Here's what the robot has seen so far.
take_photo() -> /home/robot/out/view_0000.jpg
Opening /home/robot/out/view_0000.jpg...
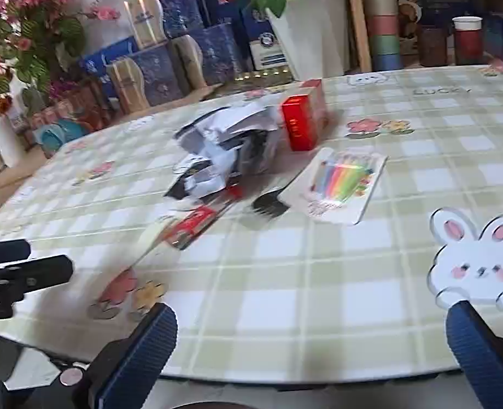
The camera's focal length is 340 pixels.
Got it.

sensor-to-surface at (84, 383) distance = 6.9 centimetres
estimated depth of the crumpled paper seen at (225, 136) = 30.7 centimetres
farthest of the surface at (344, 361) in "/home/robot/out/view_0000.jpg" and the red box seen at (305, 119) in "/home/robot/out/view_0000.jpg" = the red box seen at (305, 119) in "/home/robot/out/view_0000.jpg"
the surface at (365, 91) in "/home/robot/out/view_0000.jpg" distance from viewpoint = 48.3 centimetres
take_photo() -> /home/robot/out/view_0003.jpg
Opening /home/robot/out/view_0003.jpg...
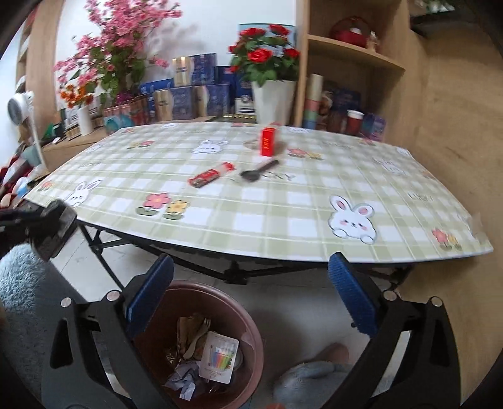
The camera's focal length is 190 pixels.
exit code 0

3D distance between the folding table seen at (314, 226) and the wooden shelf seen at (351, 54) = 75.0 centimetres
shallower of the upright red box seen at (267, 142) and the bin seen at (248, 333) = the bin
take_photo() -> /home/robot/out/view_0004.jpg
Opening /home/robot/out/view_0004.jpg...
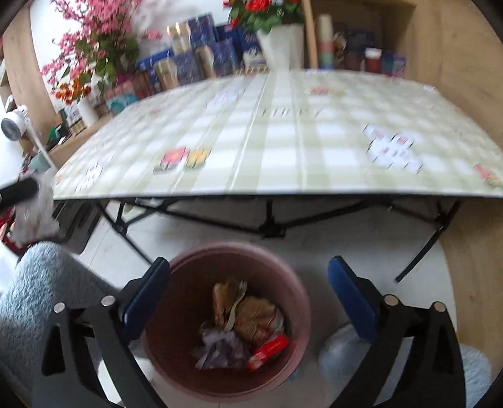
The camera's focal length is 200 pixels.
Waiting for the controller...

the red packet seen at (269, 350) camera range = 30.7 centimetres
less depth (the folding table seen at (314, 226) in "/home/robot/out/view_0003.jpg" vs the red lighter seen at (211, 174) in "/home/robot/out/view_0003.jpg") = the folding table
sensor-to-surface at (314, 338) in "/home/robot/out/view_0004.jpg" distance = 45.1 centimetres
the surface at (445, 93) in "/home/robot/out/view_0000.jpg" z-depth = 41.4 centimetres
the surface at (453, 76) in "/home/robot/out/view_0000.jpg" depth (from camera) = 46.9 centimetres
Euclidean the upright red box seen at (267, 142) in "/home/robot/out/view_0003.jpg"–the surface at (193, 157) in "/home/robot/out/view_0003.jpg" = 15.7 centimetres
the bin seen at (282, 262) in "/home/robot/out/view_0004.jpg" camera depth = 29.0 centimetres
